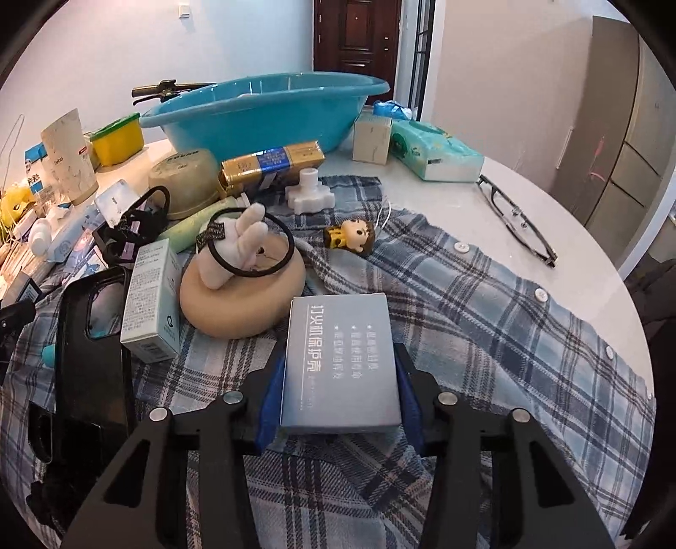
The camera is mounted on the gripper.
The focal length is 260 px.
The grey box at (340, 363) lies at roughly ten centimetres from the camera.
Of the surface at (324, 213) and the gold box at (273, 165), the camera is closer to the gold box at (273, 165).
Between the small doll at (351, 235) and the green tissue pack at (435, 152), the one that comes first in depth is the small doll.
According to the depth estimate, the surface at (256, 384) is eight centimetres from the camera.
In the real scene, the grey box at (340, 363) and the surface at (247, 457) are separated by six centimetres, point to point.
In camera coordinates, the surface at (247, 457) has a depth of nine centimetres.
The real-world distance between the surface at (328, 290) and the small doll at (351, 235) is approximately four centimetres.
